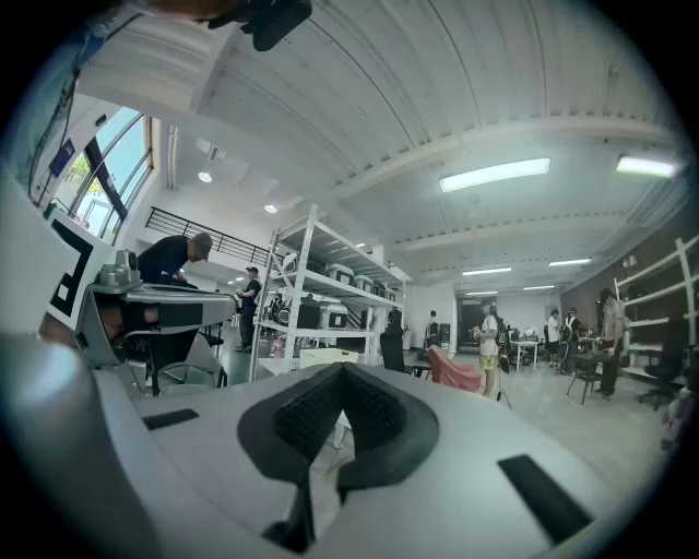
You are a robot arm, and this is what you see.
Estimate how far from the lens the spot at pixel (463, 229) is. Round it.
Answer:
249 cm.
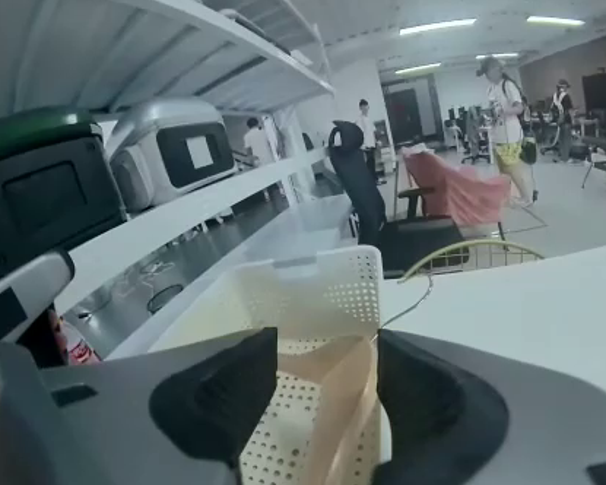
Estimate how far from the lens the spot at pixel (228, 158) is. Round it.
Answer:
61 cm.
